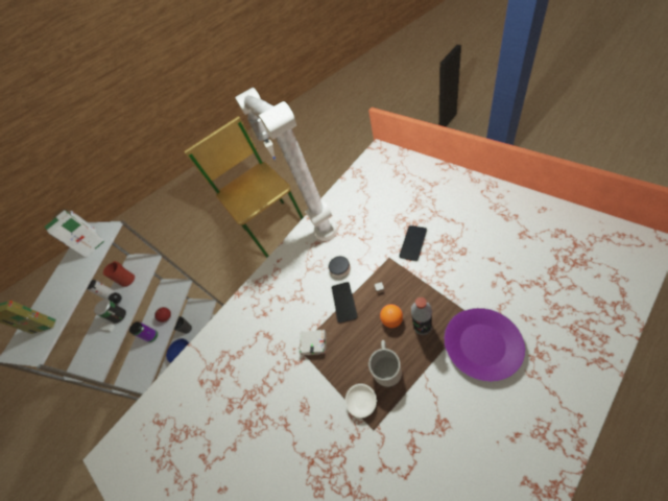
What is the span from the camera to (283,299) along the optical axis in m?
1.31

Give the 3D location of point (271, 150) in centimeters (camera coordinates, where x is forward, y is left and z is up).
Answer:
(154.8, 28.0, 44.9)

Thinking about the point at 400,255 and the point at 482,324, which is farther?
the point at 400,255

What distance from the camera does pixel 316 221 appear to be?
51.51 inches

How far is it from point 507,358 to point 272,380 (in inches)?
29.03

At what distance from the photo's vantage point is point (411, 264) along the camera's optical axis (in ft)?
4.14

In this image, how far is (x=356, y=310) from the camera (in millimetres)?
1210

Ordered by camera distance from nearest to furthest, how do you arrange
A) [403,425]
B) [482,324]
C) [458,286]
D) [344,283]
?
1. [403,425]
2. [482,324]
3. [458,286]
4. [344,283]

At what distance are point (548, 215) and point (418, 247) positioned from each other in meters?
0.48

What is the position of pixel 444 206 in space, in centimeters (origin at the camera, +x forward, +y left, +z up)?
(136.8, -43.8, 17.7)

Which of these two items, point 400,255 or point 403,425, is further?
point 400,255

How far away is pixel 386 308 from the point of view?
3.686 ft

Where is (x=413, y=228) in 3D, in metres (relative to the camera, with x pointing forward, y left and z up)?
(1.336, -0.310, 0.087)

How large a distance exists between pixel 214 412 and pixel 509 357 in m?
0.95

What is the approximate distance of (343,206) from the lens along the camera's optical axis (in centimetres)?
149.2

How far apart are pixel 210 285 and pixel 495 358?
7.053 ft

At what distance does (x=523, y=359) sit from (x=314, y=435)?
25.55 inches

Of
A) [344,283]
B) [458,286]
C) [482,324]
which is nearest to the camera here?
[482,324]

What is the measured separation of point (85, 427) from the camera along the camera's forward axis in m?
2.24

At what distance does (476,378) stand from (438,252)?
455mm

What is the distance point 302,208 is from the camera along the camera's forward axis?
9.327ft

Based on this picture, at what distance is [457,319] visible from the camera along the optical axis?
109.5 centimetres
